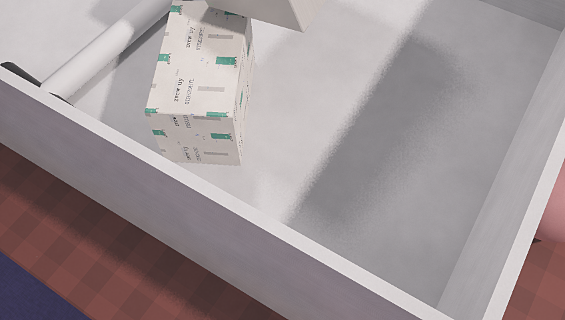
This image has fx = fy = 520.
point-to-point distance the box seen at (x=202, y=85)–point (x=471, y=114): 25.2 cm.
proximity winner point (x=99, y=44) vs the box seen at (x=202, y=85): The box seen at (x=202, y=85).
distance camera to point (x=3, y=217): 44.1 cm.
point (x=515, y=175) depth from viewpoint: 34.8 cm.
point (x=99, y=44) to point (x=420, y=239) straight line: 34.8 cm.
point (x=420, y=239) depth: 42.3 cm.
